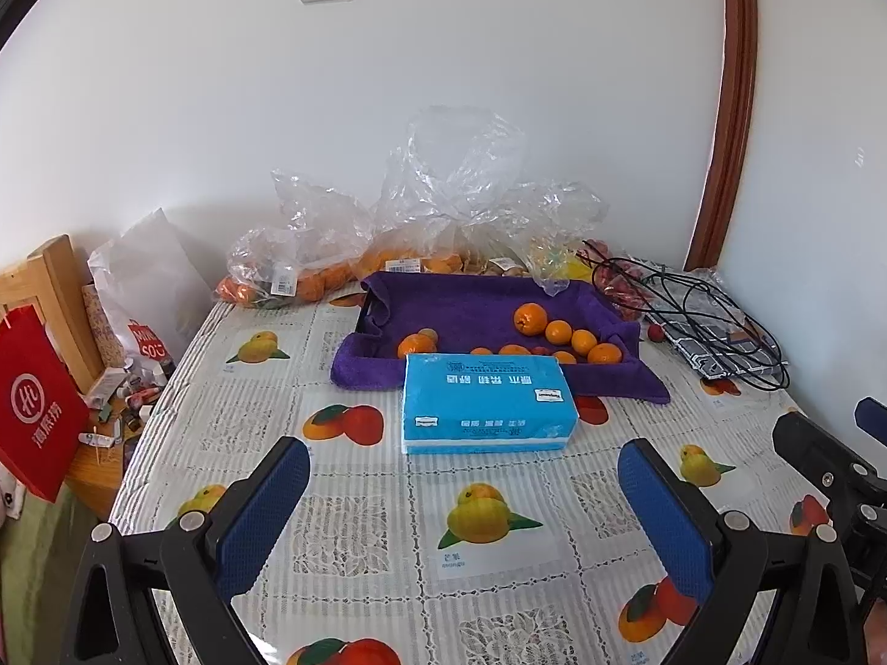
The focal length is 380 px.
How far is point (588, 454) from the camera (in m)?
0.347
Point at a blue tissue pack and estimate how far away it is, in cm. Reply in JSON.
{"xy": [486, 402], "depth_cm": 31.8}
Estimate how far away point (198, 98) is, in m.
0.427
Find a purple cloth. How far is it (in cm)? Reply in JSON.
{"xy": [471, 307], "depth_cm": 54.7}
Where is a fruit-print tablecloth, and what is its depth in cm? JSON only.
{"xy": [349, 545], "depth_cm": 24.8}
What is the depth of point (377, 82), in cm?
49.2
